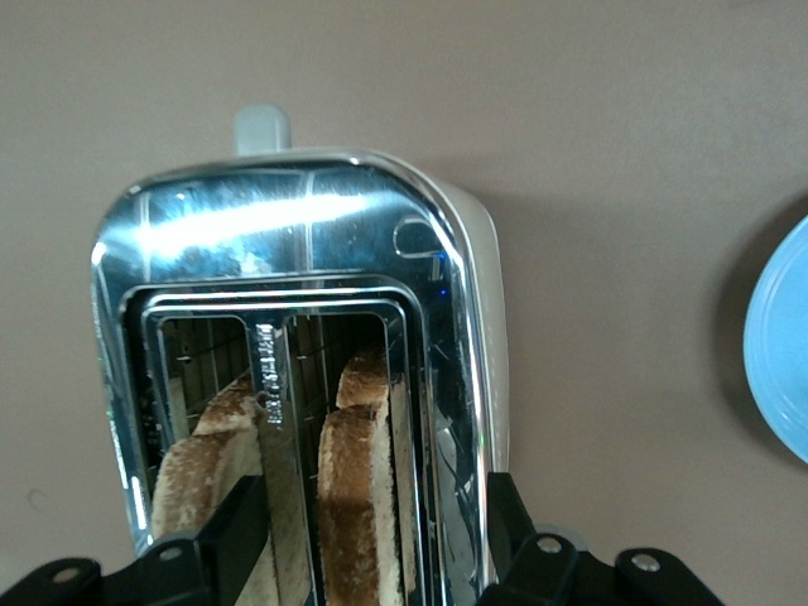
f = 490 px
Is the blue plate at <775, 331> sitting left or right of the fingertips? My answer: right.
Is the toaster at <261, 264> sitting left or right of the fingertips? My answer: left.
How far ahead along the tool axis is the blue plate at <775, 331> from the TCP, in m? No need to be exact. Still 0.13 meters.
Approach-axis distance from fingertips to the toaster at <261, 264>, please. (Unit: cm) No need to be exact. Around 1 centimeter to go.
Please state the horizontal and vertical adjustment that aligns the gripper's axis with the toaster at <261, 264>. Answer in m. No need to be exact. Move the gripper 0.04 meters left and 0.08 meters up.
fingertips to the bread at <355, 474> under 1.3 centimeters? no
